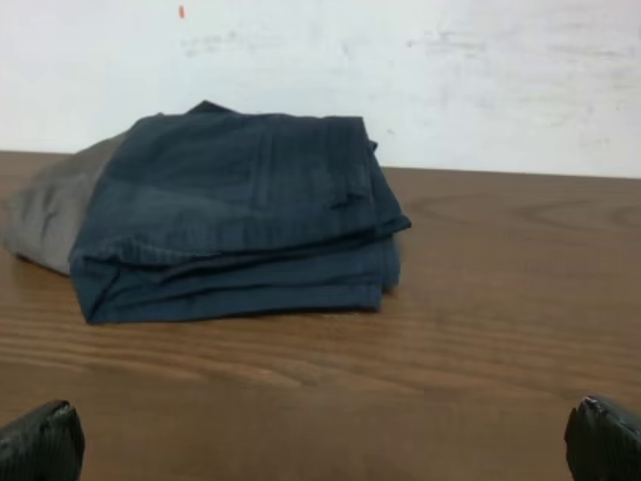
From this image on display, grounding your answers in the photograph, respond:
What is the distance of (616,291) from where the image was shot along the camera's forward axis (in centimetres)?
40.8

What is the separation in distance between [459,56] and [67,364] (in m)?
0.460

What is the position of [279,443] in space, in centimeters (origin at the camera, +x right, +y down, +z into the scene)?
(-2.3, 11.2, 28.2)

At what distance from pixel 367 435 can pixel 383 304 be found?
121mm

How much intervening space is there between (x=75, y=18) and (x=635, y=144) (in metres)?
0.628

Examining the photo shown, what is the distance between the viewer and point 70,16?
544 mm

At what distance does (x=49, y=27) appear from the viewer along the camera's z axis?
0.552m

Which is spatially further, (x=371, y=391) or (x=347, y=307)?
(x=347, y=307)

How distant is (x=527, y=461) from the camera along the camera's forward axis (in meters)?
0.274

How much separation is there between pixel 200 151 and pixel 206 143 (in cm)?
1.7

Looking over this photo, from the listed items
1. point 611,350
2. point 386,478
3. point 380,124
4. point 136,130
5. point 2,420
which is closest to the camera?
point 386,478

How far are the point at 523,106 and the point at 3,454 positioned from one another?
1.906ft

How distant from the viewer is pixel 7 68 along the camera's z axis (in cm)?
57.8

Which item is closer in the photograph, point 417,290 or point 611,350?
point 611,350

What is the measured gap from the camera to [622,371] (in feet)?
1.092

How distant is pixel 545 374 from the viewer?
330 millimetres

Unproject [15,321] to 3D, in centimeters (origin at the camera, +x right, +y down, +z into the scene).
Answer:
(-21.6, 5.8, 36.3)

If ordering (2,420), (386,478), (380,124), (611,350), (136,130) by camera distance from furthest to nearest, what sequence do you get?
1. (380,124)
2. (136,130)
3. (611,350)
4. (2,420)
5. (386,478)

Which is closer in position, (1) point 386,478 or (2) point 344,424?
(1) point 386,478

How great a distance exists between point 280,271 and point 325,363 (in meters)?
0.076

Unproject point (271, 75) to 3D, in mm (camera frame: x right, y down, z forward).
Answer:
(-53, -180, 561)

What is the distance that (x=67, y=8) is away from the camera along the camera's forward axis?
1.771 ft

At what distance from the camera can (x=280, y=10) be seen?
0.526 metres
